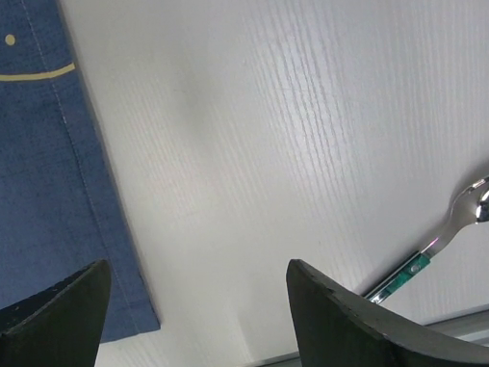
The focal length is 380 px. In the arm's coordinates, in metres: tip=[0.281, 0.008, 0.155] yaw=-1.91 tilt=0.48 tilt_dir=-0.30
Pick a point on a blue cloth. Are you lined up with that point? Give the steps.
Blue cloth: pixel (9, 205)
Going straight down, the gripper lands at: (204, 166)
Offset right in the picture ≈ -0.152 m
Offset up in the picture ≈ -0.032 m
Picture right, in the arm's axes = (cos(yaw), sin(yaw)) = (cos(-1.91), sin(-1.91)) = (-0.333, -0.943)
Picture up, in the arm's axes = (-sin(yaw), cos(yaw)) = (0.943, -0.333)
Move = offset right × picture right + offset up × picture up = -0.152 × (-0.333, -0.943) + (-0.032) × (0.943, -0.333) = (0.020, 0.154) m
Goal = tip + move = (0.281, 0.008) + (0.020, 0.154) = (0.301, 0.162) m
Length of the move = √(0.020² + 0.154²) = 0.155 m
Lined up (within 0.02 m)? 0.155 ≥ 0.02, so no
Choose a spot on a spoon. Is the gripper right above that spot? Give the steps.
Spoon: pixel (486, 200)
Going straight down, the gripper lands at: (204, 166)
Offset right in the picture ≈ 0.204 m
Offset up in the picture ≈ -0.018 m
Picture right, in the arm's axes = (cos(yaw), sin(yaw)) = (cos(-1.91), sin(-1.91)) = (-0.333, -0.943)
Picture up, in the arm's axes = (-sin(yaw), cos(yaw)) = (0.943, -0.333)
Move = offset right × picture right + offset up × picture up = 0.204 × (-0.333, -0.943) + (-0.018) × (0.943, -0.333) = (-0.085, -0.186) m
Goal = tip + move = (0.281, 0.008) + (-0.085, -0.186) = (0.196, -0.178) m
Length of the move = √((-0.085)² + (-0.186)²) = 0.205 m
Lined up (within 0.02 m)? 0.205 ≥ 0.02, so no
